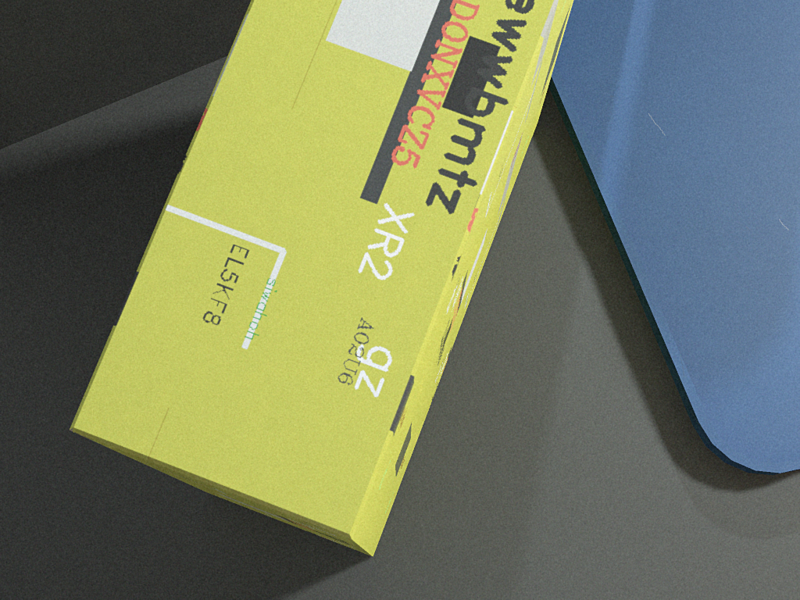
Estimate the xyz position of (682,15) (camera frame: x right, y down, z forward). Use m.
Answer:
(0.102, -0.103, 0.533)

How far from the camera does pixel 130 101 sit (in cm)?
53.1

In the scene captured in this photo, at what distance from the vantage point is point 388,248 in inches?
11.89

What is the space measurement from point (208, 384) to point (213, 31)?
239mm

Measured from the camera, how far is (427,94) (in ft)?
1.011

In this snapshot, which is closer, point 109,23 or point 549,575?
point 109,23

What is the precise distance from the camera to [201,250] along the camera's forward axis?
0.302 metres

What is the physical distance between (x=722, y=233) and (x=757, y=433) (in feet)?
0.232

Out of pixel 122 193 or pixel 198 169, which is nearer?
pixel 198 169

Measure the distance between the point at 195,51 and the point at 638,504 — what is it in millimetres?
219

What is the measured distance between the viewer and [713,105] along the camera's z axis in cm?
52.7

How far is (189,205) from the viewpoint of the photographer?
0.304 metres

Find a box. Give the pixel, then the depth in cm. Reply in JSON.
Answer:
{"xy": [323, 252], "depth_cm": 30.2}

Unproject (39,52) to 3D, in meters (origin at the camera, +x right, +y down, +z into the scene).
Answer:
(-0.114, -0.078, 0.467)

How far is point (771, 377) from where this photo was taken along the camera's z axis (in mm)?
509

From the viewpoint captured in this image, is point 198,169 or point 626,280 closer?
point 198,169

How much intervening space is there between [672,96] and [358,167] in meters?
0.250

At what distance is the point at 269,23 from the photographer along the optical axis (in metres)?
0.311
